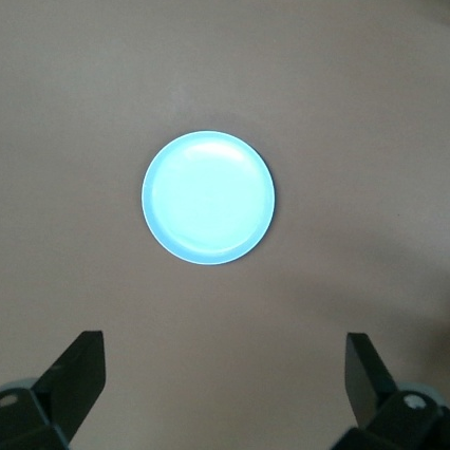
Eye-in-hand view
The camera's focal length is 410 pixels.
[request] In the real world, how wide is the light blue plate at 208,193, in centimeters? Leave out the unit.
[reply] 18.5
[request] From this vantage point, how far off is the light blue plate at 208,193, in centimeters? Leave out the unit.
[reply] 57.7
